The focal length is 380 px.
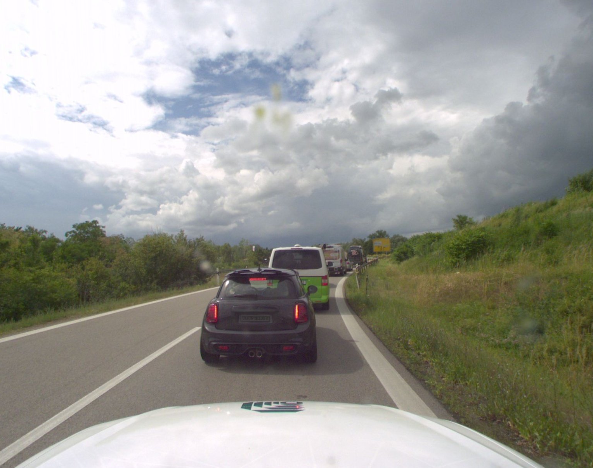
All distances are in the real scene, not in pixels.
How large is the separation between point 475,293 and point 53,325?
12259mm

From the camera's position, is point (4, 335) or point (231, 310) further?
point (4, 335)

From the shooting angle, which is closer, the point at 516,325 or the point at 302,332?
the point at 302,332

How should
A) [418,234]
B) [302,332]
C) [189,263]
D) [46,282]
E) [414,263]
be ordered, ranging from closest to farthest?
[302,332], [46,282], [189,263], [414,263], [418,234]

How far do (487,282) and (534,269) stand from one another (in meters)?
1.32

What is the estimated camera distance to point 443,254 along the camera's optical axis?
3067 cm

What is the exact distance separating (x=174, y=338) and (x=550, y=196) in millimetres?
33878

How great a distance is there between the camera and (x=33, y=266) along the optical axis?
19.1m

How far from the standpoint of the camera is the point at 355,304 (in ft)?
40.2

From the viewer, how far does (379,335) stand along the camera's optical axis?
7.64 meters

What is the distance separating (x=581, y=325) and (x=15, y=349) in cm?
1050

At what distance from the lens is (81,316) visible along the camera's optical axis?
10312 millimetres

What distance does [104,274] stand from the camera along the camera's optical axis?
2253 centimetres

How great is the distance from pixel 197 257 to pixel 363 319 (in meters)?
25.3

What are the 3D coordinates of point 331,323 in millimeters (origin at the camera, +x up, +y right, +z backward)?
(-2111, 787, -8912)

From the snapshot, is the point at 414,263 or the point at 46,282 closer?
the point at 46,282

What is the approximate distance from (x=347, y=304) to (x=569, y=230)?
11819 millimetres

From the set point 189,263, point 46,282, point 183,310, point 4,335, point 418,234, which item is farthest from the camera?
point 418,234

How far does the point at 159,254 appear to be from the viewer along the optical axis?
1050 inches

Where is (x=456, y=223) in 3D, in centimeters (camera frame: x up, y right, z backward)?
(187, 3138, -7781)

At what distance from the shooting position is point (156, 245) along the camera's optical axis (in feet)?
93.6

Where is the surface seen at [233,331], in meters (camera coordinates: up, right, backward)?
(-1.37, -0.92, -5.21)

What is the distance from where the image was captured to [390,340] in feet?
23.7
